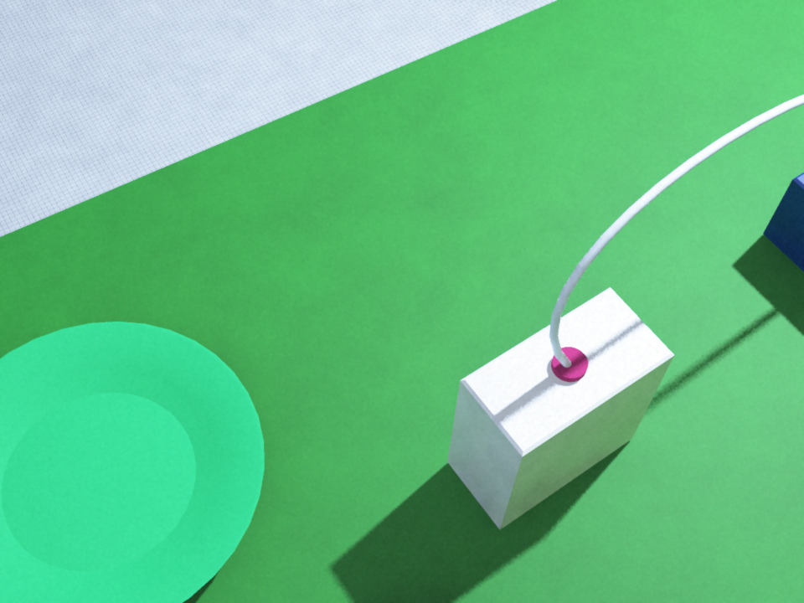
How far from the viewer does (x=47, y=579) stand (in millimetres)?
675

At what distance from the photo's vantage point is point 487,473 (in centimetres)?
67.0

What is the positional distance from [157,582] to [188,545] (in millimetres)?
31

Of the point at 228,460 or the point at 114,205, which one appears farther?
the point at 114,205

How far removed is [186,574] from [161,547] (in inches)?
1.29

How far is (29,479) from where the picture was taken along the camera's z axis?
714mm

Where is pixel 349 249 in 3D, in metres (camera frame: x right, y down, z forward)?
(-0.042, -0.042, 0.830)

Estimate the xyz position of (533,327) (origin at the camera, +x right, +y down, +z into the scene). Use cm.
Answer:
(10.1, 2.0, 79.5)

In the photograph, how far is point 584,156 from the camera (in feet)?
2.91

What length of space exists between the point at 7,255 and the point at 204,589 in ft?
1.05

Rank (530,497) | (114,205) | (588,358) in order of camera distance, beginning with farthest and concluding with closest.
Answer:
(114,205) > (530,497) > (588,358)

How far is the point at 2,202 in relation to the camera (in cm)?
186.2

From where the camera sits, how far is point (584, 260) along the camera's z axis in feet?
1.80

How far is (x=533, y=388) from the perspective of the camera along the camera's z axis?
62.5cm

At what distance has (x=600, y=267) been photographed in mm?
826

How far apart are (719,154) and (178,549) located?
551 millimetres

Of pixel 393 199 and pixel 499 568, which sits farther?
pixel 393 199
